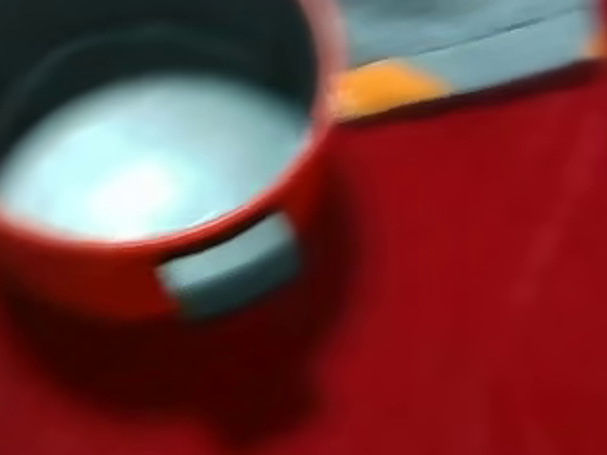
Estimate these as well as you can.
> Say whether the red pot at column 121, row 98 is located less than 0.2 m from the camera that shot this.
No
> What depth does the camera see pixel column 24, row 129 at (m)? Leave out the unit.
0.475
